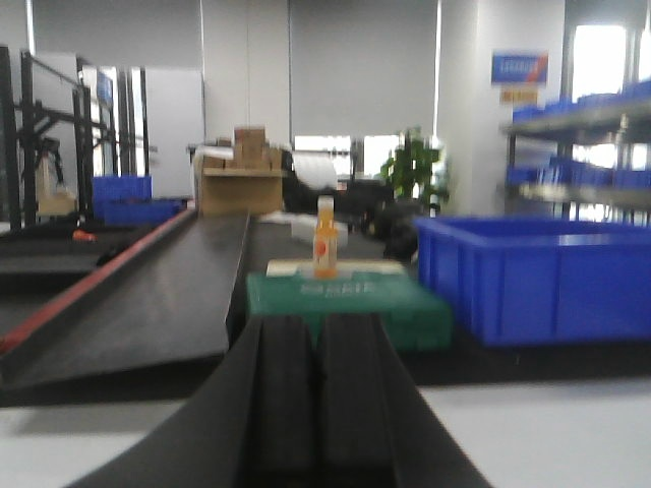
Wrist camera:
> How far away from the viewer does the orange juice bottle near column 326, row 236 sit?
The distance between the lens and the orange juice bottle near column 326, row 236 is 127 centimeters.
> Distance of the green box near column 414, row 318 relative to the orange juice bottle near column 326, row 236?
As the crow flies, the orange juice bottle near column 326, row 236 to the green box near column 414, row 318 is 49 centimeters.
